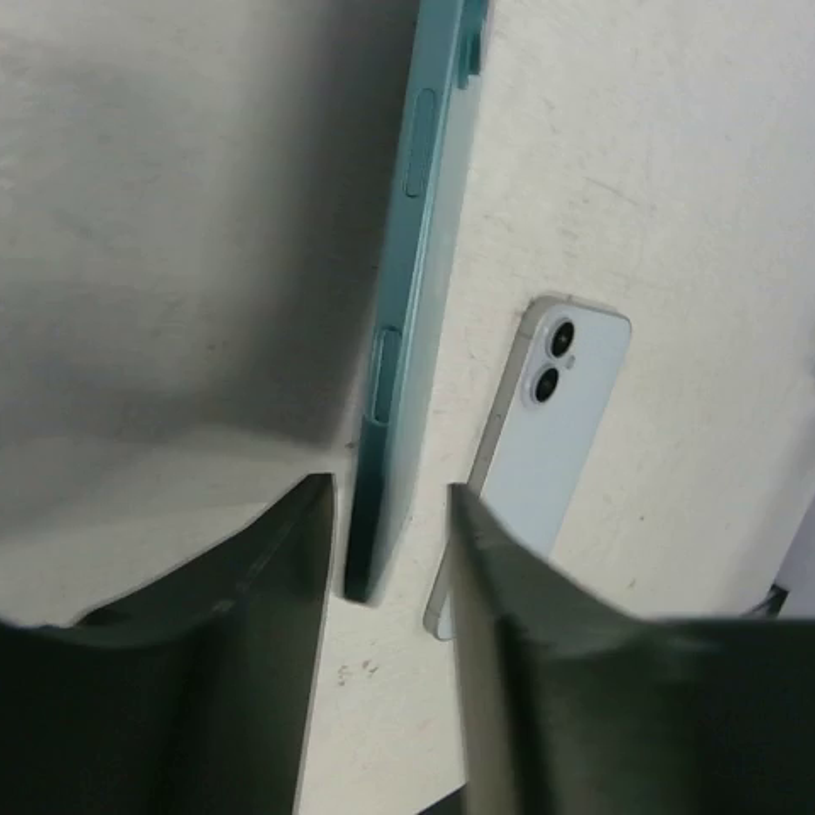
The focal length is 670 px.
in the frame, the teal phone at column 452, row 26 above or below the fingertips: Above.
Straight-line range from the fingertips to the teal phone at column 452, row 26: 9.2 cm.
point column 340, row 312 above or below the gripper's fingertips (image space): Above.
